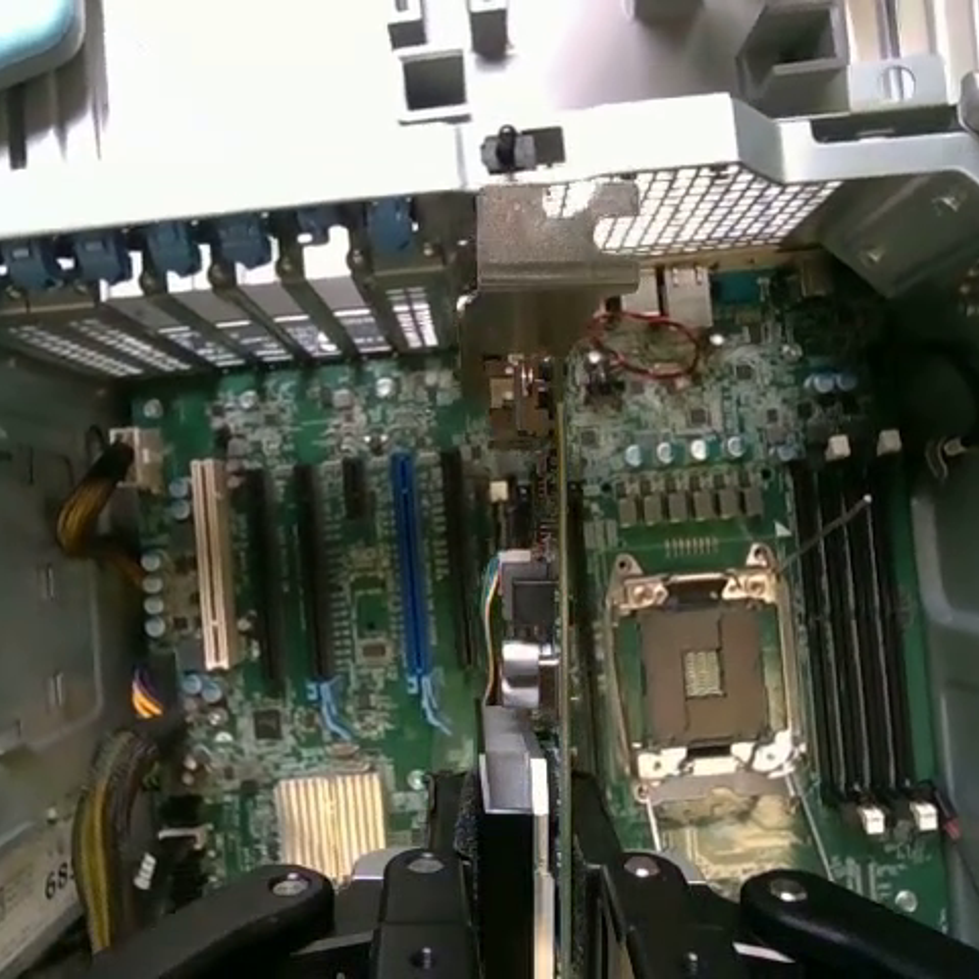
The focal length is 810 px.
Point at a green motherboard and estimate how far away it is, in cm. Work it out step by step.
Position in the image: (368, 478)
Opposite edges: (152, 659), (914, 593)
Size in the image = sqrt((914 - 152)**2 + (659 - 593)**2) = 765 px
Actual size ~ 31.5 cm
Distance = focal length * actual size / size in the image = 810 * 31.5 / 765 = 33.4 cm
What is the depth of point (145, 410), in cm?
34.4
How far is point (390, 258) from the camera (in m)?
0.230
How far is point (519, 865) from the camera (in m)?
0.115
